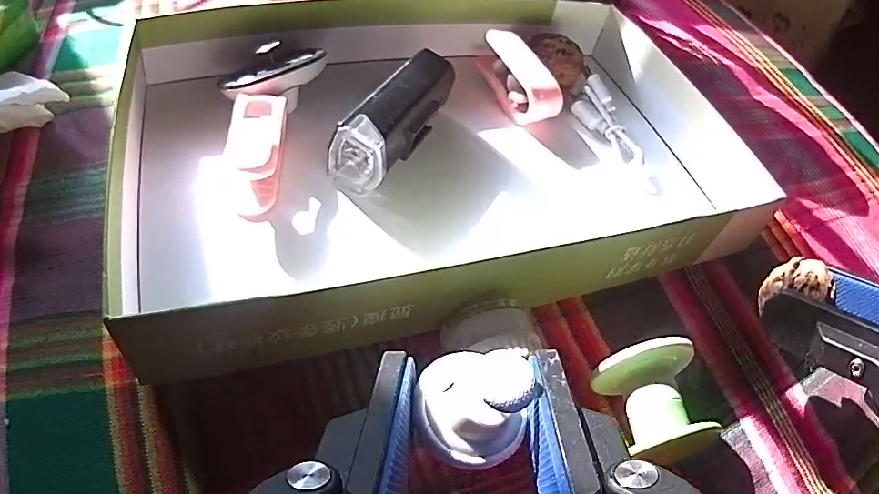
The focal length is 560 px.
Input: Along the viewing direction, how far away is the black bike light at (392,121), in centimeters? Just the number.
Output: 19.4
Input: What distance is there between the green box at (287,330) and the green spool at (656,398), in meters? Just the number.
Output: 0.103
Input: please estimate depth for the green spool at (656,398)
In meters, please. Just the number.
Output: 0.148
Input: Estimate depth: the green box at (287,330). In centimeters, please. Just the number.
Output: 13.9
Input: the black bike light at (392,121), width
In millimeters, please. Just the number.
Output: 27
